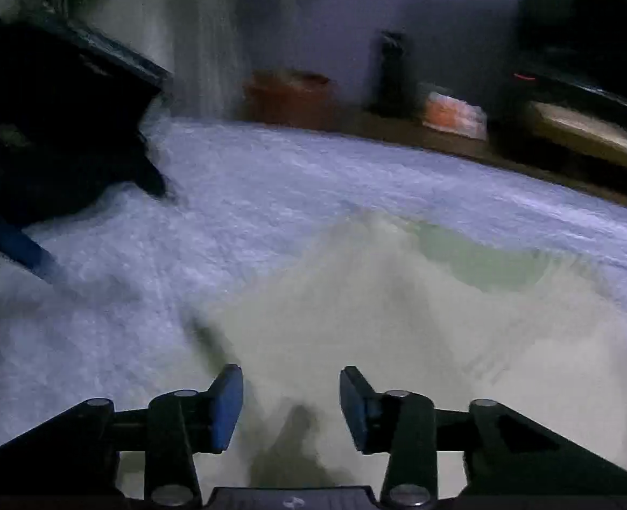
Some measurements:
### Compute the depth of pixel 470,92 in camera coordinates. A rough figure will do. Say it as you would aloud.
One thousand one hundred eighty-three millimetres

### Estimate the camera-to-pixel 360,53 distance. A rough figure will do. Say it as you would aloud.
One thousand two hundred thirty-eight millimetres

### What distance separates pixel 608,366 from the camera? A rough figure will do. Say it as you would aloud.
One hundred ninety-six millimetres

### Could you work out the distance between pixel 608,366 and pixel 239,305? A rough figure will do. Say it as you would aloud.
Two hundred forty-one millimetres

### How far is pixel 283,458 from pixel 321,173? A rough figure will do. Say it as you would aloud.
Two hundred ninety-four millimetres

